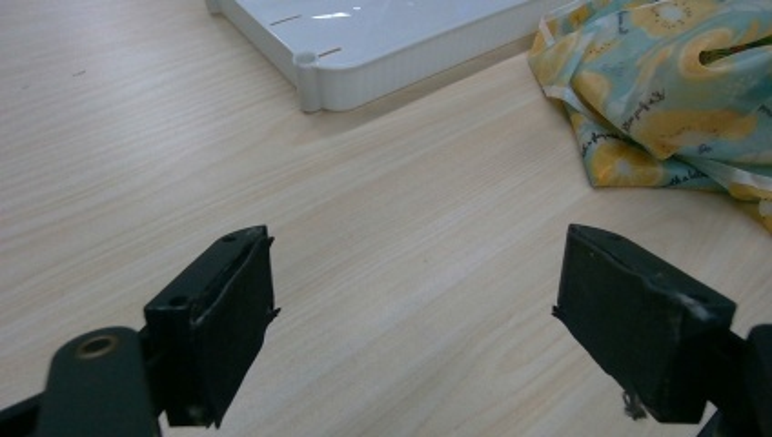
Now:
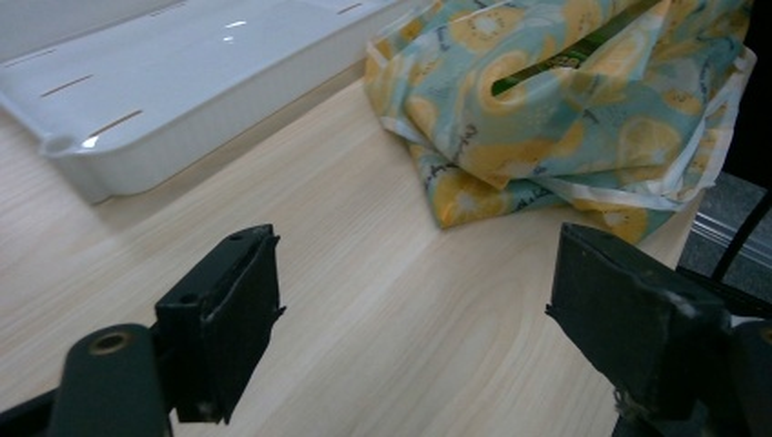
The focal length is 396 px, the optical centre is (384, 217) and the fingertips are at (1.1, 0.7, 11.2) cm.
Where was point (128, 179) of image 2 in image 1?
[340, 97]
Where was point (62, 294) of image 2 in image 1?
[290, 172]
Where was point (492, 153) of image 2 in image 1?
[672, 119]
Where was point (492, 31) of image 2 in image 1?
[677, 20]
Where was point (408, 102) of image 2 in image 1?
[578, 76]
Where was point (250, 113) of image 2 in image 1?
[435, 64]
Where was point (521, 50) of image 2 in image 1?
[729, 28]
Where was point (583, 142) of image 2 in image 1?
[755, 131]
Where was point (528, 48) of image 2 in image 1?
[736, 28]
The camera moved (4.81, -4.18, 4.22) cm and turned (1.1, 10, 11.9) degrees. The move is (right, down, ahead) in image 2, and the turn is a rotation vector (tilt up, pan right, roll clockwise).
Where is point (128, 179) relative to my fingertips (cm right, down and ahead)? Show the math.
Match in image 1: (340, 97)
Lens distortion: small
Corrected for the turn = (340, 97) rotated by (-1.1, -10, -11.9) degrees = (245, 120)
Parallax in x = 245 - 128 = 117 px
Pixels from centre = 245 - 384 = -139 px
Depth = (focal length · move right - pixels from centre · move ahead) / parallax = (396 · 4.81 - (-139) · 4.22) / 117 = (1904.76 - (-586.58)) / 117 = 2491.34 / 117 = 21.3 cm
Right of the camera = (x - centre x) · depth / focal length = (128 - 384) · 21.3 / 396 = -13.8 cm
Down from the camera = (y - centre y) · depth / focal length = (179 - 217) · 21.3 / 396 = -2.0 cm
From the fingertips = (right, down, depth) - fingertips = (-13.8, -2.0, 21.3) - (1.1, 0.7, 11.2) = (-14.9, -2.7, 10.1) cm
Is that point where the fingertips would close? no
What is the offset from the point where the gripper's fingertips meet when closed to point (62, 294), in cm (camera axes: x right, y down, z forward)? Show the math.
Match in image 1: (290, 172)
Lens distortion: small
Corrected for the turn = (290, 172) rotated by (-1.1, -10, -11.9) degrees = (207, 206)
Parallax in x = 207 - 62 = 145 px
Pixels from centre = 207 - 384 = -177 px
Depth = (focal length · move right - pixels from centre · move ahead) / parallax = (396 · 4.81 - (-177) · 4.22) / 145 = (1904.76 - (-746.94)) / 145 = 2651.7 / 145 = 18.3 cm
Right of the camera ≈ -15.1 cm
Down from the camera ≈ 3.6 cm
From the fingertips = (right, down, depth) - fingertips = (-15.1, 3.6, 18.3) - (1.1, 0.7, 11.2) = (-16.2, 2.9, 7.1) cm
Is that point where the fingertips would close? no
